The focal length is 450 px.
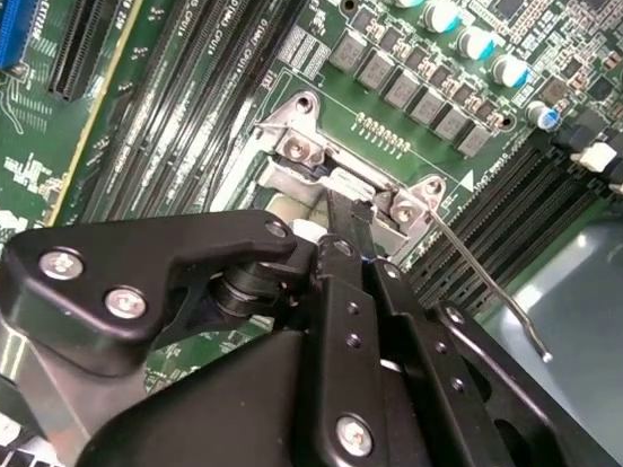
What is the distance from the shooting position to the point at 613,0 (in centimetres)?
13.5

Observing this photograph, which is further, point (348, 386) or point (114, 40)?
point (114, 40)

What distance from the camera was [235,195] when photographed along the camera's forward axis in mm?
164

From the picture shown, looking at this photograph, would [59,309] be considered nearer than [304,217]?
Yes

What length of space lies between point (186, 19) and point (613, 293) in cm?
17.1

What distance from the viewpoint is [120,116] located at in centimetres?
14.1

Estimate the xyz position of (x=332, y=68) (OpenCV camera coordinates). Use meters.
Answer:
(0.007, -0.053, 0.143)

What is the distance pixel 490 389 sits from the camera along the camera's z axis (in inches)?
4.09

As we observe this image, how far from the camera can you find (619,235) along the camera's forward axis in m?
0.168

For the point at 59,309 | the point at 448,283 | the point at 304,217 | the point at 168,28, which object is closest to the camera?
the point at 59,309

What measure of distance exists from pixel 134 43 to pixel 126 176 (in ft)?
0.173

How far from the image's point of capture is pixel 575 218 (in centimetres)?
17.0

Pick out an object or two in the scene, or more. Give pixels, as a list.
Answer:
- wire lever (487,276)

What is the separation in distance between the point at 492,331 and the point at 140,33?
0.571ft

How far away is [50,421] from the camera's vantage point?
0.064 meters

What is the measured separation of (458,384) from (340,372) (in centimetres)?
2.8

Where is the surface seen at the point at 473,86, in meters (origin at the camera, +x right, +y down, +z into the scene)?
(0.053, -0.048, 0.147)

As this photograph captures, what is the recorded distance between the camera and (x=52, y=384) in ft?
0.204
